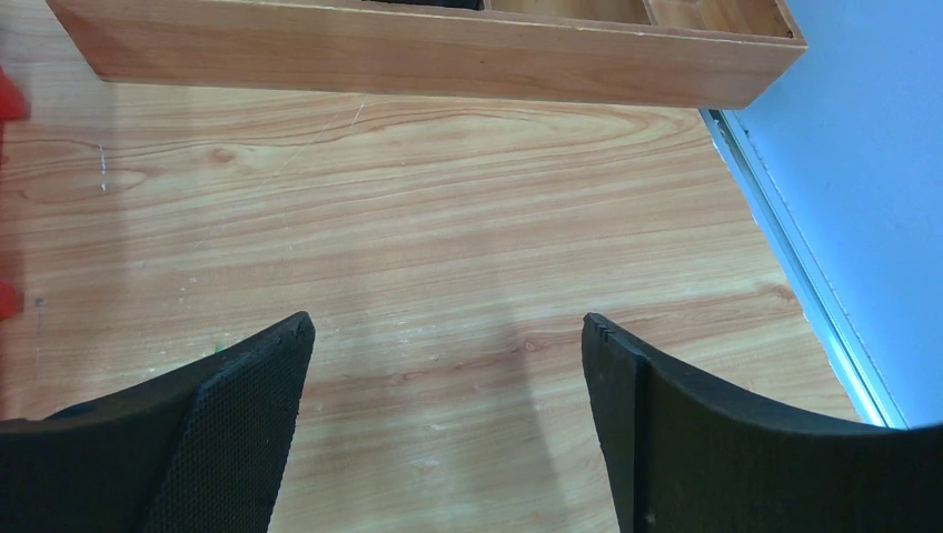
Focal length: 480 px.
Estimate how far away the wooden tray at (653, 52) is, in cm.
23.0
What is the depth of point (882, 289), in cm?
27.0
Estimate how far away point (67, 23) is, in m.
0.19
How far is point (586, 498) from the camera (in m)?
0.18
